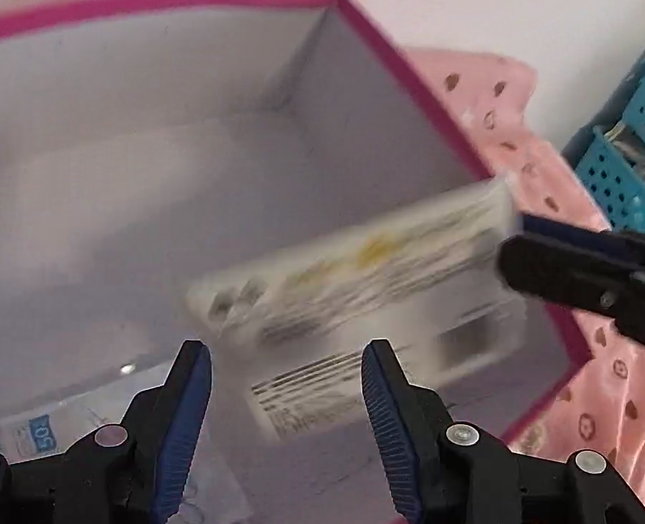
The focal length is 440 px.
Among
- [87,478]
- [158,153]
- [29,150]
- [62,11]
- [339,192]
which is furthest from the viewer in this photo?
[339,192]

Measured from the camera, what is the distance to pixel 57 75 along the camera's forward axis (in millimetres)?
178

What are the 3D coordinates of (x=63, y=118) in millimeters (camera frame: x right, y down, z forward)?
(-143, -79, 205)

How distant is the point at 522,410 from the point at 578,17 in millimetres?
481

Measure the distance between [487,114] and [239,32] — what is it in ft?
0.973

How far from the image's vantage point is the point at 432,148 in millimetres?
212

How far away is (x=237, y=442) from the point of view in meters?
0.189

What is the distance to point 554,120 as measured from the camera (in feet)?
2.087

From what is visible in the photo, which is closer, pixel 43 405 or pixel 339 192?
pixel 43 405

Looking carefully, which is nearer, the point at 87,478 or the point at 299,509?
the point at 87,478

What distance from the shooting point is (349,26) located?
225mm

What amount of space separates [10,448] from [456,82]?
1.386 ft

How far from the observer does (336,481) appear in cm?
19.8

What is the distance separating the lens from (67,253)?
0.676ft

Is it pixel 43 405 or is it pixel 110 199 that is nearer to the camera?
pixel 43 405

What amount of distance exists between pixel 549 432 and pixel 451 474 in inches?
9.64

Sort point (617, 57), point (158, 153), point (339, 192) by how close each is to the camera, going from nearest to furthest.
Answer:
point (158, 153), point (339, 192), point (617, 57)

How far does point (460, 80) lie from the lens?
37.2 cm

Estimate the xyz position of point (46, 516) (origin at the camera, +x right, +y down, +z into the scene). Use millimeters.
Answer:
(-48, 47, 58)

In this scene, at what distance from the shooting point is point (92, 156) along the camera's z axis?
0.235 m

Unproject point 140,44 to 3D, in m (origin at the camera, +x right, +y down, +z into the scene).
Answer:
(-0.091, -0.111, 0.192)

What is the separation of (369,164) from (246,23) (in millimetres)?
108
